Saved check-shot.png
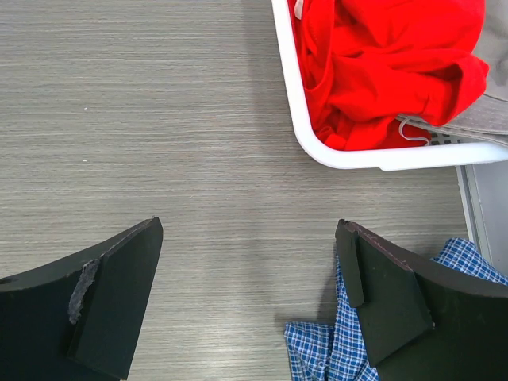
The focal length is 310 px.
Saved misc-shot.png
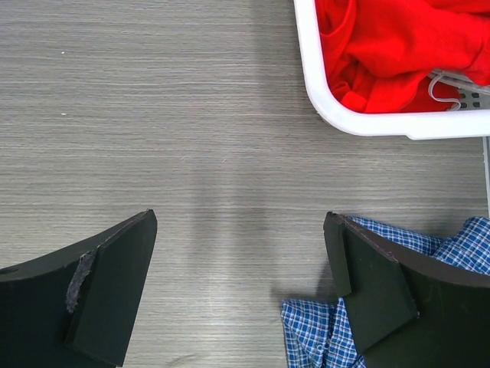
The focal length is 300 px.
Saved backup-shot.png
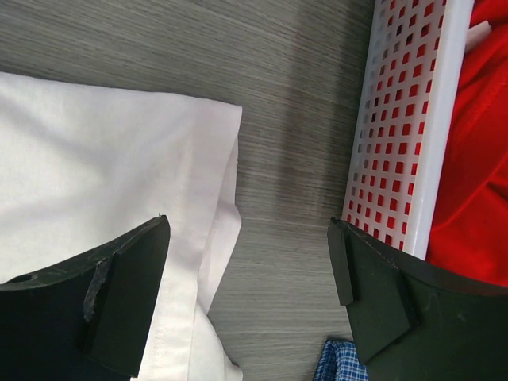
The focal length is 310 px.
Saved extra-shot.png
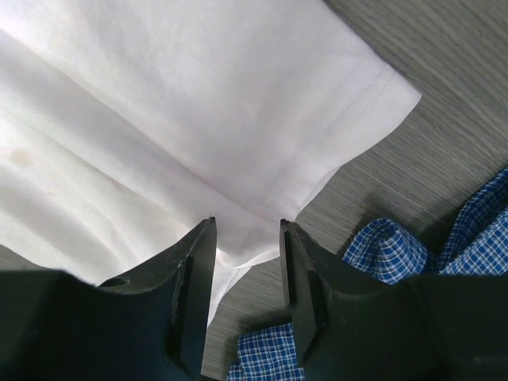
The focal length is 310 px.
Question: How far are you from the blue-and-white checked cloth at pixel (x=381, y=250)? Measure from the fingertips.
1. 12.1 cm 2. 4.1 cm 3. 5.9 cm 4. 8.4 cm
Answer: 4.

